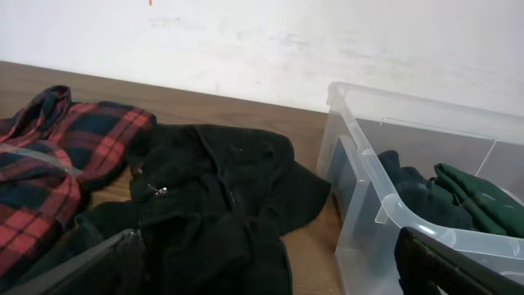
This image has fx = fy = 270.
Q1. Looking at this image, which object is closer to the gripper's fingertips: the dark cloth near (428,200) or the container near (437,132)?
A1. dark cloth

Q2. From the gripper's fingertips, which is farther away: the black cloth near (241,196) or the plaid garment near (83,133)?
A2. plaid garment

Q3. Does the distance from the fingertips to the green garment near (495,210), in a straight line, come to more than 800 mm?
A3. No

